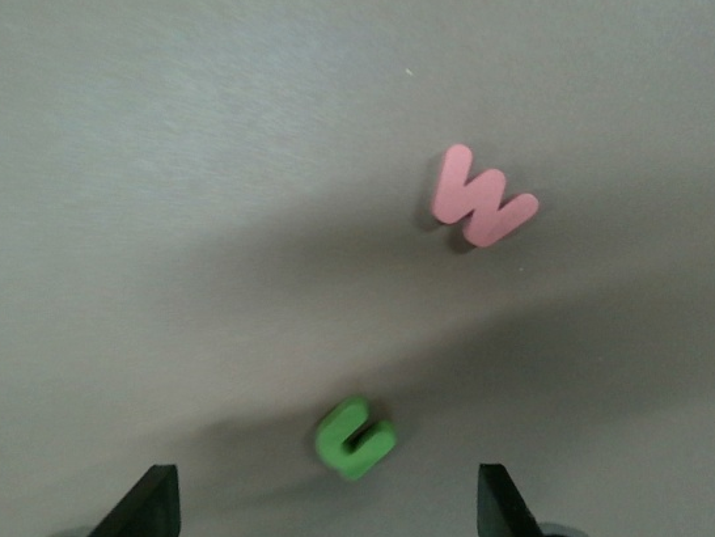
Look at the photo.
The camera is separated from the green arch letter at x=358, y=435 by 18.5 cm.
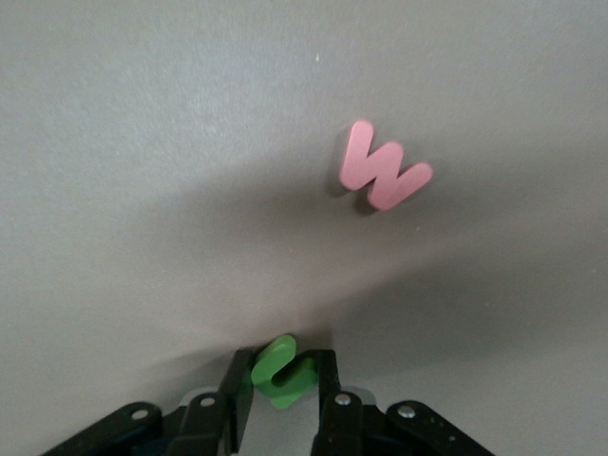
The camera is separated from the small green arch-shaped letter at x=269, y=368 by 15.1 cm.
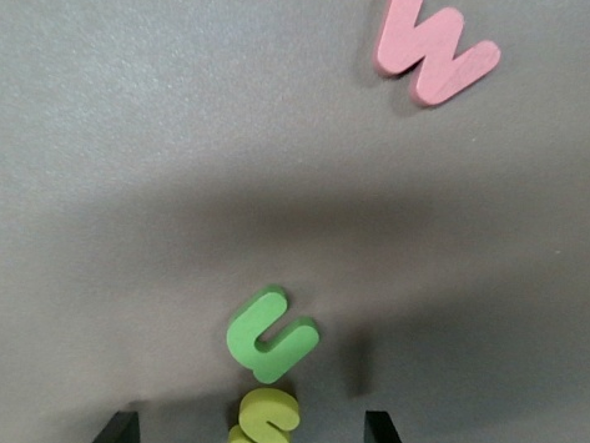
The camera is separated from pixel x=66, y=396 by 14.8 cm.
